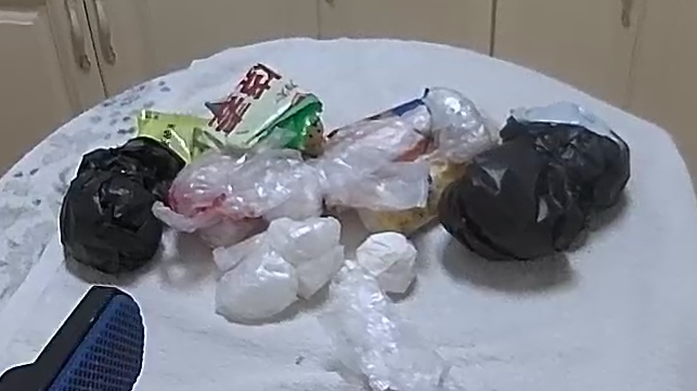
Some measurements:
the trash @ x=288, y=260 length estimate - 9 cm
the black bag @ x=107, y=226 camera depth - 42 cm
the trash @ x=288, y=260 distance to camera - 42 cm
